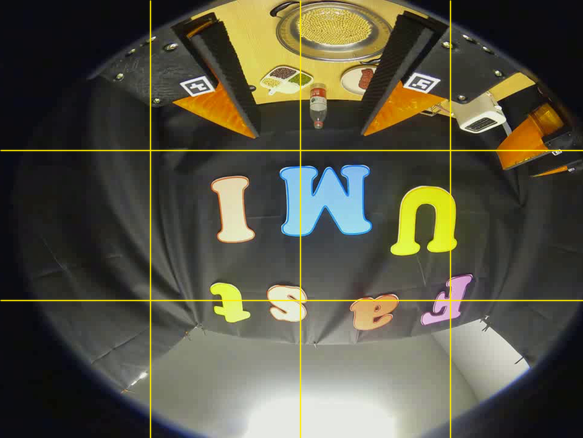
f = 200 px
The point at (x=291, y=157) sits 73 centimeters from the camera.
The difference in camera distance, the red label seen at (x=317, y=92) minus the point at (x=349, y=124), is -13 centimeters.
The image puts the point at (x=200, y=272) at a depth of 85 centimeters.
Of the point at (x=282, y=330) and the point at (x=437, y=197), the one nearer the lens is the point at (x=437, y=197).
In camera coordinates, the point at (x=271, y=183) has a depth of 75 centimeters.
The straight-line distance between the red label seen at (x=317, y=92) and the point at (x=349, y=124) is 21 centimeters.
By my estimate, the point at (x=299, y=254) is 77 centimeters from the camera.
